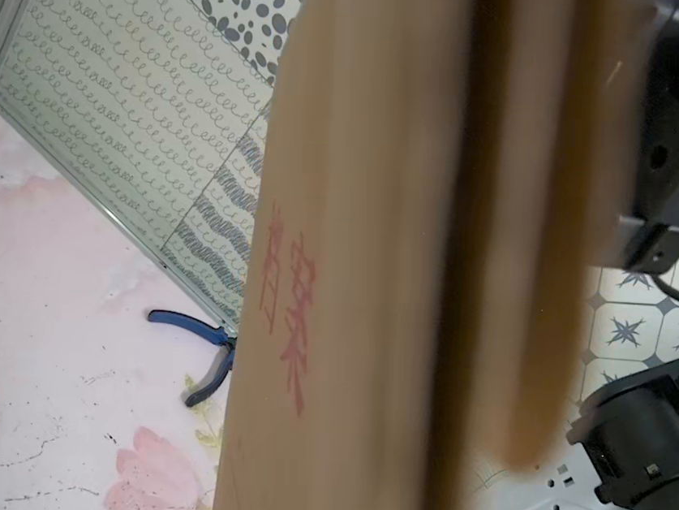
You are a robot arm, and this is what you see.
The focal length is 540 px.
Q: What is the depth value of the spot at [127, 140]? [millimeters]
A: approximately 789 millimeters
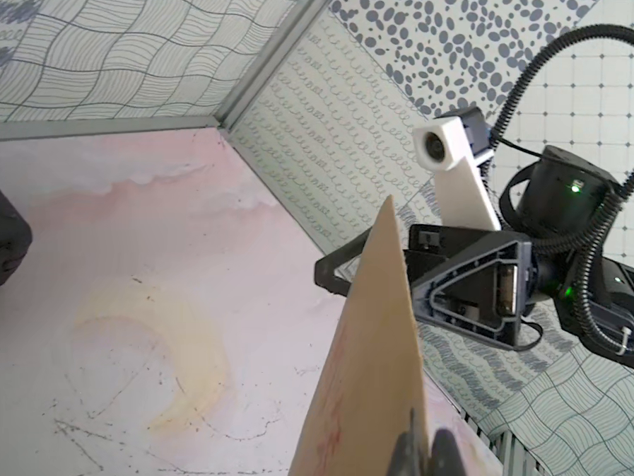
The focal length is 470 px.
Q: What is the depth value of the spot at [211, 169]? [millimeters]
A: approximately 766 millimeters
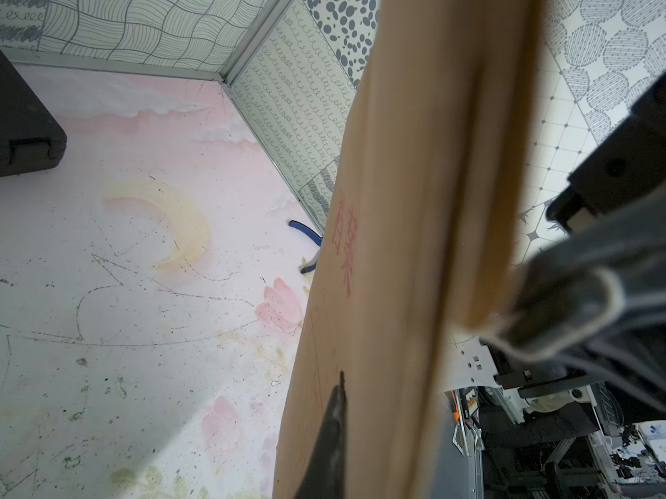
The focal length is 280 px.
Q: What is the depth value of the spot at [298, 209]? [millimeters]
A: approximately 734 millimeters
